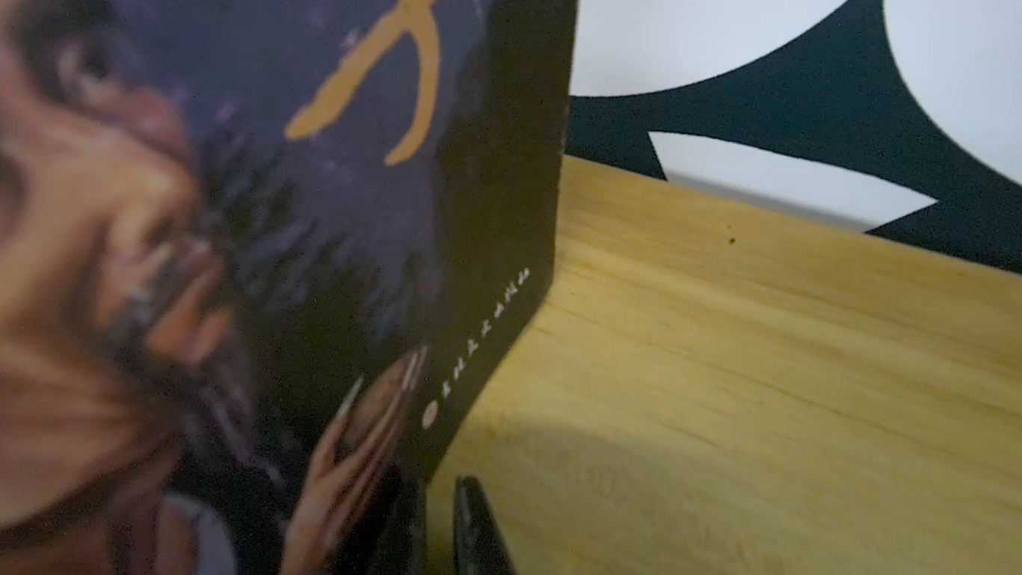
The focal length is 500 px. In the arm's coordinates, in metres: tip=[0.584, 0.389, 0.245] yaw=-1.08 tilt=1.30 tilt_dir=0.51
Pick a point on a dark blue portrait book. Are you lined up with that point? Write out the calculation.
Dark blue portrait book: pixel (144, 71)
Where the gripper would land if lowered straight down: (437, 522)
Offset right in the picture ≈ -0.019 m
Offset up in the picture ≈ 0.003 m
Picture right, in the arm's axes = (cos(yaw), sin(yaw)) = (cos(-1.08), sin(-1.08)) = (0.471, -0.882)
Picture up, in the arm's axes = (-sin(yaw), cos(yaw)) = (0.882, 0.471)
Move = offset right × picture right + offset up × picture up = -0.019 × (0.471, -0.882) + 0.003 × (0.882, 0.471) = (-0.006, 0.018) m
Target = tip + move = (0.584, 0.389) + (-0.006, 0.018) = (0.578, 0.407) m
Length of the move = √((-0.006)² + 0.018²) = 0.019 m
Lined up (within 0.02 m)? 0.019 < 0.02, so yes
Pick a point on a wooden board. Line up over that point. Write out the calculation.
Wooden board: pixel (802, 421)
Where the gripper would land if lowered straight down: (437, 522)
Offset right in the picture ≈ 0.082 m
Offset up in the picture ≈ 0.017 m
Picture right, in the arm's axes = (cos(yaw), sin(yaw)) = (cos(-1.08), sin(-1.08)) = (0.471, -0.882)
Picture up, in the arm's axes = (-sin(yaw), cos(yaw)) = (0.882, 0.471)
Move = offset right × picture right + offset up × picture up = 0.082 × (0.471, -0.882) + 0.017 × (0.882, 0.471) = (0.054, -0.064) m
Target = tip + move = (0.584, 0.389) + (0.054, -0.064) = (0.638, 0.325) m
Length of the move = √(0.054² + (-0.064)²) = 0.084 m
Lined up before moving (within 0.02 m)? 0.084 ≥ 0.02, so no
